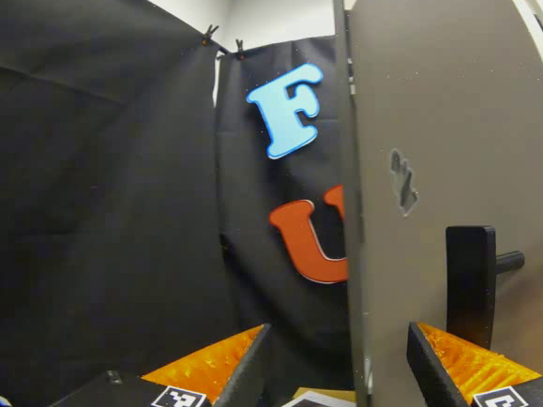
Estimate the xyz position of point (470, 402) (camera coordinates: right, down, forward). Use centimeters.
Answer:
(5.2, 6.9, 5.6)

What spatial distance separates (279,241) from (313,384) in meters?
0.68

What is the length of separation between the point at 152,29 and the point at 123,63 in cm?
17.1

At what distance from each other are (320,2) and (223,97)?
1.02m

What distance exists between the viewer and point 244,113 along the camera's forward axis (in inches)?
41.50

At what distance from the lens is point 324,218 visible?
3.182 feet

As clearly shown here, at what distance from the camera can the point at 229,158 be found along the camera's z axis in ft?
3.45

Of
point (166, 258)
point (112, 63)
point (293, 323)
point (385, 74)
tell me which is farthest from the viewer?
point (293, 323)

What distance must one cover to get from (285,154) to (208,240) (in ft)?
1.35

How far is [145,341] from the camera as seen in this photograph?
0.68 meters

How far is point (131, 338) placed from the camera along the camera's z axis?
648mm

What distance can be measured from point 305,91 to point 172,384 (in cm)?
104.4

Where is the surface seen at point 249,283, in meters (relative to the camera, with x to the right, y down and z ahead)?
(-0.087, 0.320, 1.050)

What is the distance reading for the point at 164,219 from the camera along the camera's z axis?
819 millimetres

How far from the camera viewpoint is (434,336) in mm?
115

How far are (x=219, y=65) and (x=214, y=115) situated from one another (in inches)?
9.81

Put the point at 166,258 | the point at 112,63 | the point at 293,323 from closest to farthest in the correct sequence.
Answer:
the point at 112,63 → the point at 166,258 → the point at 293,323

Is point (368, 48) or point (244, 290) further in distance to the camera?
point (244, 290)

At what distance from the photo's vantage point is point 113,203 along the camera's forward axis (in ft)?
2.22

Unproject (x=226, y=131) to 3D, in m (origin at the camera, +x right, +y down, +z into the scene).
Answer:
(-0.170, -0.284, 1.056)

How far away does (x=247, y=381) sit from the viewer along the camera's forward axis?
0.326 ft

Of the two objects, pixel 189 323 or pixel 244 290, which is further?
pixel 244 290
